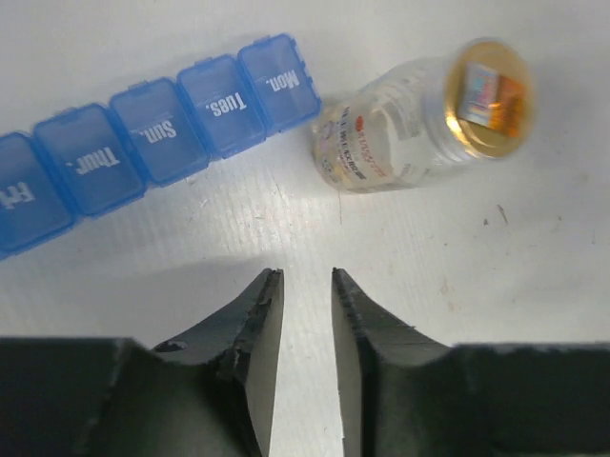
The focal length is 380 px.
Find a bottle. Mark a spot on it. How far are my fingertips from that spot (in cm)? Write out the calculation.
Where the fingertips would meet: at (305, 277), depth ≈ 14.9 cm
Bottle: at (435, 118), depth ≈ 11.9 cm
Ahead = object depth - fingertip depth = 11.9 - 14.9 = -3.0 cm
Right of the fingertips ≈ 4.1 cm
Down from the fingertips ≈ -5.4 cm
Distance = √(ahead² + right² + down²) = √((-3.0)² + 4.1² + (-5.4)²) = 7.4 cm
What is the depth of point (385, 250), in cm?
21.6
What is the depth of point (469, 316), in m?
0.241
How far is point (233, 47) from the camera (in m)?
0.181
